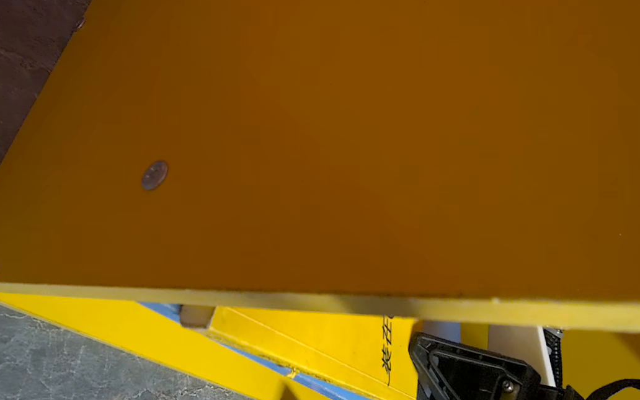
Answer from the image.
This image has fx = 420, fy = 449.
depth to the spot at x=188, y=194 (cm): 12.0
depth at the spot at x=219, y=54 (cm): 15.0
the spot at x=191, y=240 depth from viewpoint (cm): 11.0
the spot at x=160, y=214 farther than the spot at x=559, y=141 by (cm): 4.1
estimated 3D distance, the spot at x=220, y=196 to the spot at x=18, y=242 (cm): 10.5
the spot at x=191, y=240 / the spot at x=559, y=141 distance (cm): 8.4
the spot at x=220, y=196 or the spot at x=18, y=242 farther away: spot at x=18, y=242
